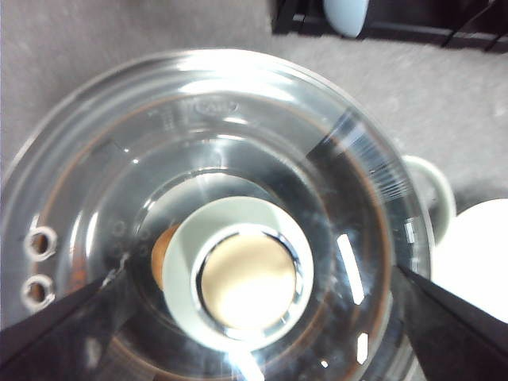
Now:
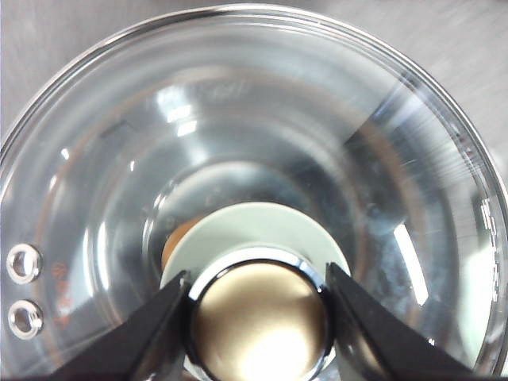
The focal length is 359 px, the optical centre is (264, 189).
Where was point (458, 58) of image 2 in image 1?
[406, 95]
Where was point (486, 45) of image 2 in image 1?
[429, 86]
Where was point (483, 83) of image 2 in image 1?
[427, 117]
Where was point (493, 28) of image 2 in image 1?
[435, 71]
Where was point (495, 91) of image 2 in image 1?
[437, 124]
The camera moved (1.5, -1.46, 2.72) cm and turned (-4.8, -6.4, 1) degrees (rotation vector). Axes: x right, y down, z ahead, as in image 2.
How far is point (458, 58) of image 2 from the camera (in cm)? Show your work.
In image 1: (406, 95)
Lens distortion: small
Corrected for the turn = (406, 95) rotated by (4.8, 6.4, -1) degrees = (457, 53)
Disparity in y = 53 - 58 = -5 px, too small to triangulate
Depth by eye ≈ 32.8 cm
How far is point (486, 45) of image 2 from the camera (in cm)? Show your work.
In image 1: (429, 86)
Lens distortion: small
Corrected for the turn = (429, 86) rotated by (4.8, 6.4, -1) degrees = (484, 41)
Disparity in y = 41 - 45 = -4 px, too small to triangulate
Depth by eye ≈ 32.9 cm
